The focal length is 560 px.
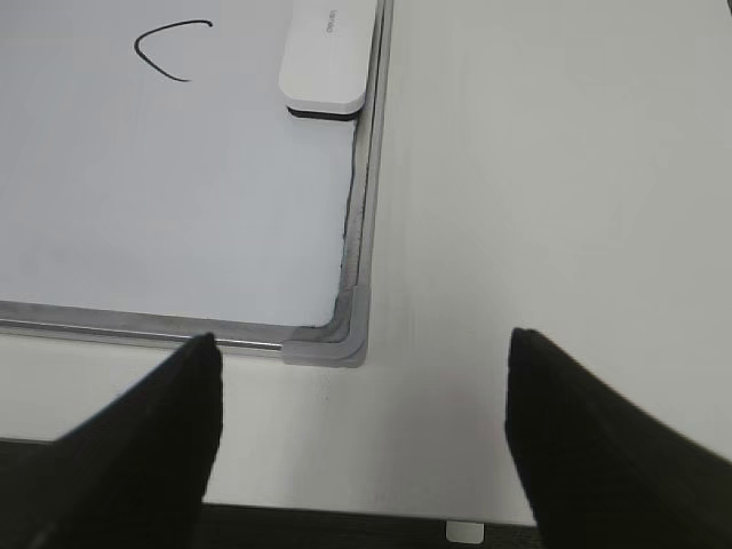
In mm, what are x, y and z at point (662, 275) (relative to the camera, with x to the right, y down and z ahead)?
(187, 14, 360)

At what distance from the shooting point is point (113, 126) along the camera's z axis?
396 mm

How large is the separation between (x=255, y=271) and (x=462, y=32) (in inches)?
10.59

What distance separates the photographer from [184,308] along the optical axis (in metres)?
0.333

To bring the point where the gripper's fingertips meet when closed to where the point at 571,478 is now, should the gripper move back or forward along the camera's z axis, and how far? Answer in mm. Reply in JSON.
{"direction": "back", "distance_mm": 30}

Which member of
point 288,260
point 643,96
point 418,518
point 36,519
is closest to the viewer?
point 36,519

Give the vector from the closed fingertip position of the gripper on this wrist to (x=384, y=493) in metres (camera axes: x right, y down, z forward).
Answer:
(0.010, 0.101, 0.175)

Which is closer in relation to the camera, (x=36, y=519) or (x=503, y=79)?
(x=36, y=519)

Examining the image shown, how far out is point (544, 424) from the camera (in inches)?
3.96

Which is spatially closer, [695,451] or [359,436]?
[695,451]

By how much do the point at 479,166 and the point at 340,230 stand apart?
4.54 inches

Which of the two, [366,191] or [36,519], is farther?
[366,191]

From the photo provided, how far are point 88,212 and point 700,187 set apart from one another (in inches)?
16.22

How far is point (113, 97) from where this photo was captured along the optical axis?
408 millimetres

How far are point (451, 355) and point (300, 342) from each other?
0.090 meters

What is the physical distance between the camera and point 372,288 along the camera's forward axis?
352 mm

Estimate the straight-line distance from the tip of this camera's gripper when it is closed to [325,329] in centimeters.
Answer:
20.4

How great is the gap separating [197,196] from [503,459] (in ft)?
0.811

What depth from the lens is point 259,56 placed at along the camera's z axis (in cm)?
42.9

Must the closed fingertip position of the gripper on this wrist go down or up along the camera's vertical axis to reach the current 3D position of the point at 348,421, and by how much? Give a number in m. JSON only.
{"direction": "down", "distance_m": 0.069}

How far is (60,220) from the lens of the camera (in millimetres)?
360

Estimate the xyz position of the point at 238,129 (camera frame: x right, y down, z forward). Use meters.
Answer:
(-0.092, -0.087, 0.396)

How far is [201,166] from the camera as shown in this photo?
38.2 cm

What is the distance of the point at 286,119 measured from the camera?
0.401 metres

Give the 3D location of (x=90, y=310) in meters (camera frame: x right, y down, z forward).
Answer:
(-0.163, 0.034, 0.332)

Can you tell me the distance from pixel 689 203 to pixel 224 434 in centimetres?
33.6

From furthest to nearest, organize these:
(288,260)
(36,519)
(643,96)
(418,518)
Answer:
(643,96)
(288,260)
(418,518)
(36,519)
